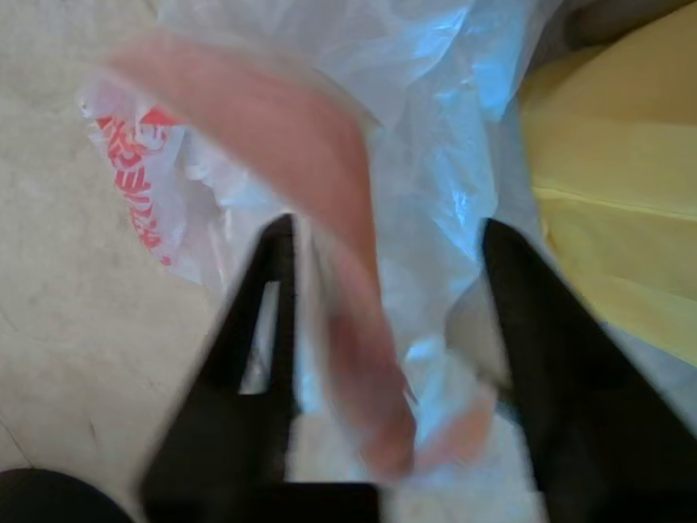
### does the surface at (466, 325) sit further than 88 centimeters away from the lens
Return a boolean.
False

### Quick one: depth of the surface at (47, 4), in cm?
Roughly 33.9 centimeters

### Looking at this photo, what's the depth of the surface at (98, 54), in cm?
Roughly 34.7 centimeters

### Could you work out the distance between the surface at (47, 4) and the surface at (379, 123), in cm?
Roughly 23.5 centimeters

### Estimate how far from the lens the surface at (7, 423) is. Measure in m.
Roughly 0.452 meters

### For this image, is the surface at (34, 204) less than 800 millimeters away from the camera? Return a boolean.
True

